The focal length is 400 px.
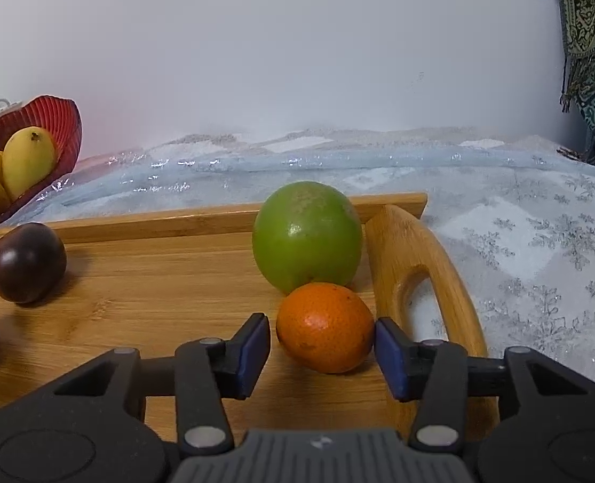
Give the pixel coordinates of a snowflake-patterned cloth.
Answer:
(594, 260)

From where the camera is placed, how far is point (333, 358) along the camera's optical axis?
135 mm

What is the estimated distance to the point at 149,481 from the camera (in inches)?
1.83

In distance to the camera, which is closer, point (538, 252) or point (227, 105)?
point (538, 252)

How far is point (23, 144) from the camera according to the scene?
0.362 m

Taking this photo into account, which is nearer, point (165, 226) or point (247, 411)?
point (247, 411)

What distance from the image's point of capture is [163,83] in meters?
0.575

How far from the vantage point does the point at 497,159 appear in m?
0.365

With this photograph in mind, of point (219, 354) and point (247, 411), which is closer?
point (219, 354)

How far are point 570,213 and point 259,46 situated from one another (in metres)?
0.466

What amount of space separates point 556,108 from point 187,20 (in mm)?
598

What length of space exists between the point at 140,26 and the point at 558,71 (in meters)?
0.665

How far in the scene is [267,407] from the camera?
0.159 m

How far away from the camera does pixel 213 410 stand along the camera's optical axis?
6.8 centimetres

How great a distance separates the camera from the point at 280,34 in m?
0.520

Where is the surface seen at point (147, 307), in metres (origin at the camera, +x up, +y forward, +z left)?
(-0.039, 0.222, 0.089)

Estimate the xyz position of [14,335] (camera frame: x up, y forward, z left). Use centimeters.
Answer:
(-6.3, 21.0, 18.8)

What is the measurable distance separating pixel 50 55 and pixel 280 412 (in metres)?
0.712
